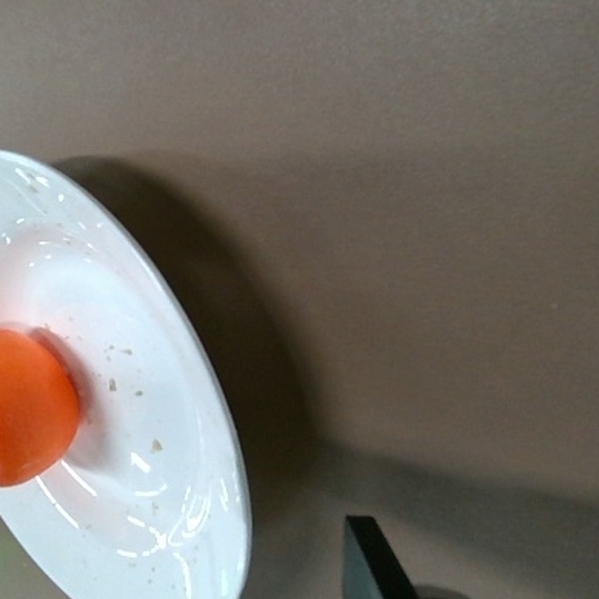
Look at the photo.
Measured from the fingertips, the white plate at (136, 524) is 13 cm away.
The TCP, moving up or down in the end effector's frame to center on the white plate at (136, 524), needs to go 6 cm down.
